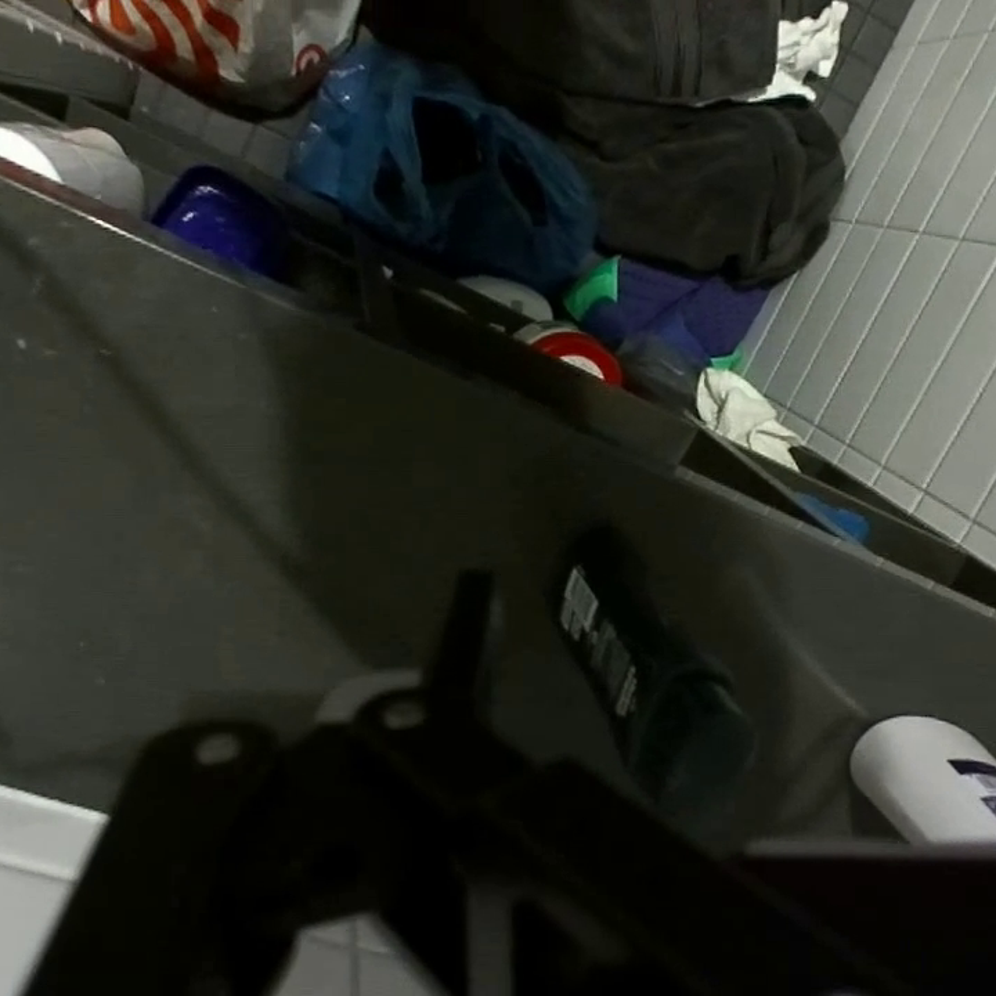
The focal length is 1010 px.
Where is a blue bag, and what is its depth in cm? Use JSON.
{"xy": [512, 223], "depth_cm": 103.4}
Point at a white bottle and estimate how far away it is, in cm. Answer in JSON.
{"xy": [937, 783], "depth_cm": 42.3}
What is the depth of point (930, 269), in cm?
104.7
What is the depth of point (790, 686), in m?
0.447
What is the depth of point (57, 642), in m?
0.366
